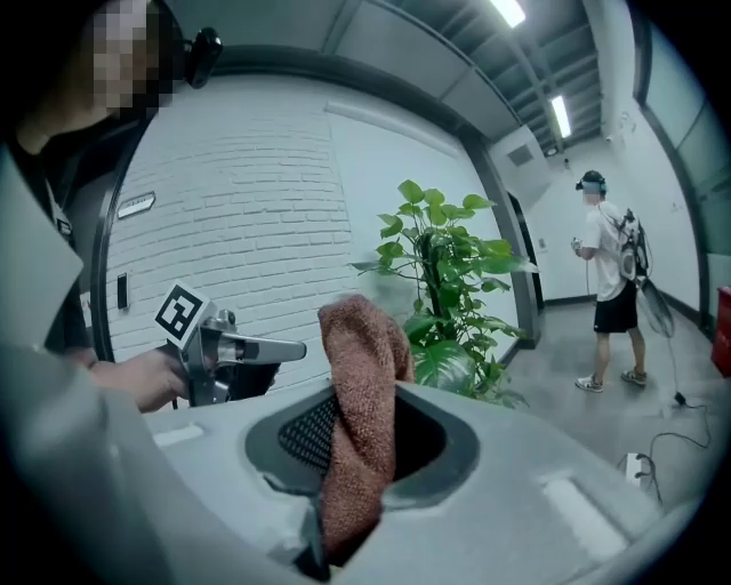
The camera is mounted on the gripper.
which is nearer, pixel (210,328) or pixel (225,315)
pixel (210,328)
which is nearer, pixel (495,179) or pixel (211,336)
pixel (211,336)
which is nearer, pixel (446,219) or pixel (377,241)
pixel (446,219)
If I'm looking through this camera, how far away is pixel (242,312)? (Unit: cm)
64.5
